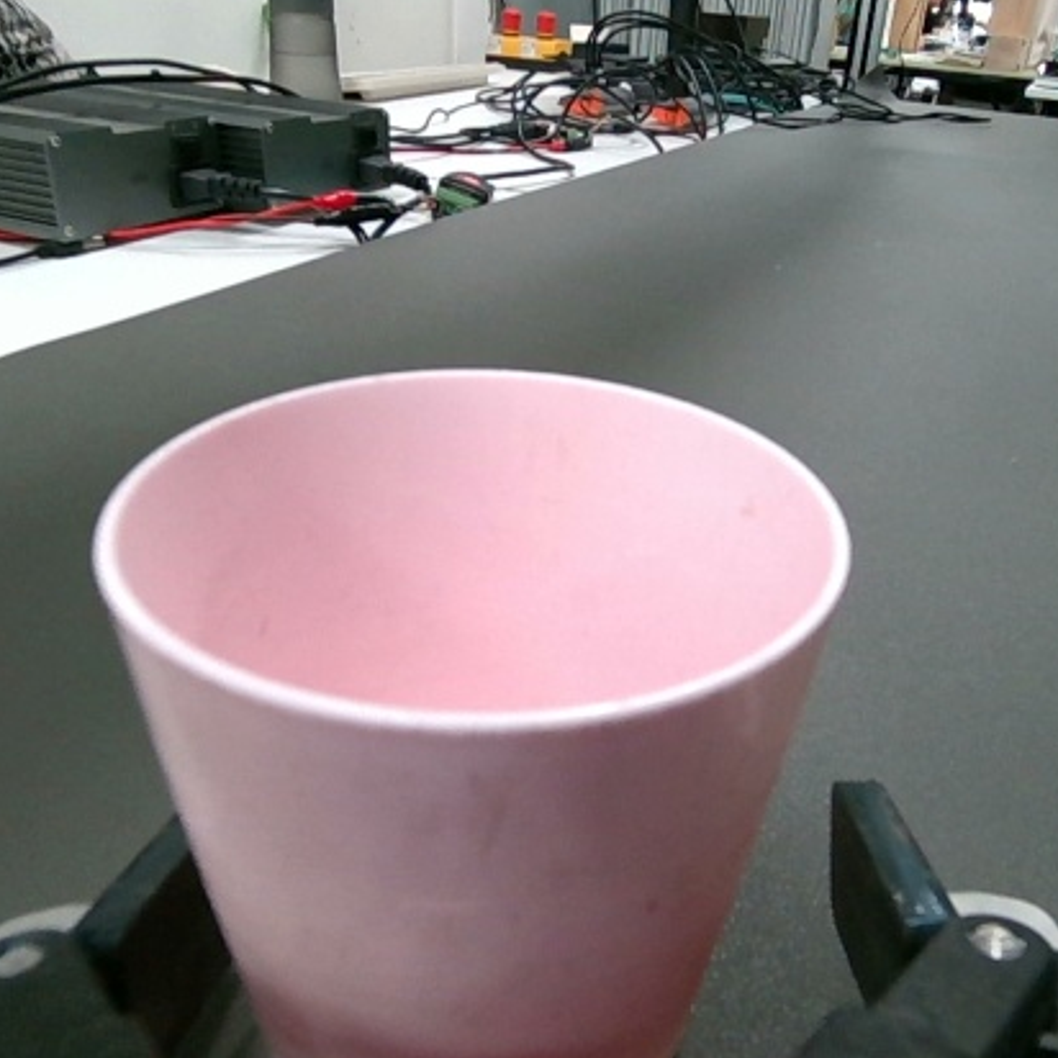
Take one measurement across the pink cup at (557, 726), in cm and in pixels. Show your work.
True span ~ 5.9 cm
Edge pixels: (150, 726), (792, 726)
Span in the image = 792 - 150 = 642 px
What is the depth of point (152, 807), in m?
0.170
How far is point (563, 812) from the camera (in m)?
0.081
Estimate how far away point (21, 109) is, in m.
0.539
